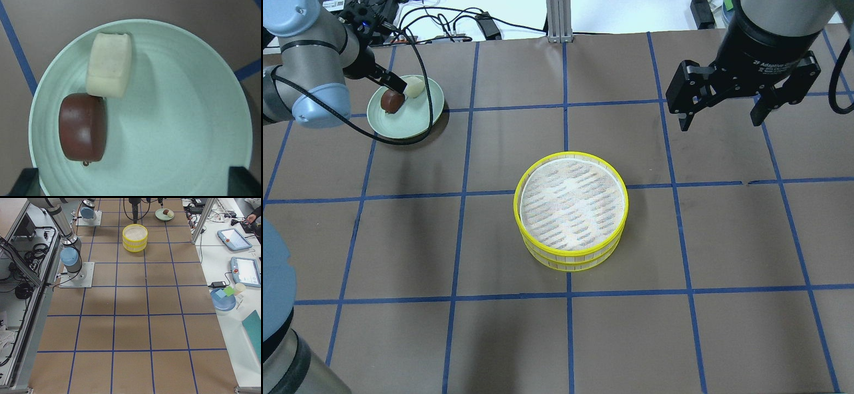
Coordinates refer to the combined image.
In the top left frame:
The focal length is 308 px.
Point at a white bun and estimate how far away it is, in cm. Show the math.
Location: (110, 64)
Opposite edges: (88, 61), (130, 68)
Size in pixels = sqrt((130 - 88)^2 + (68 - 61)^2) = 43 px
Real size: about 3.8 cm
Depth = focal length * real size / size in pixels = 308 * 3.8 / 43 = 27.2 cm
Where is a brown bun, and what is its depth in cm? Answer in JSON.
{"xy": [82, 127], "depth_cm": 26.6}
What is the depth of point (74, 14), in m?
0.33
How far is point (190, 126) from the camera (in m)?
0.28
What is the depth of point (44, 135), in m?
0.30
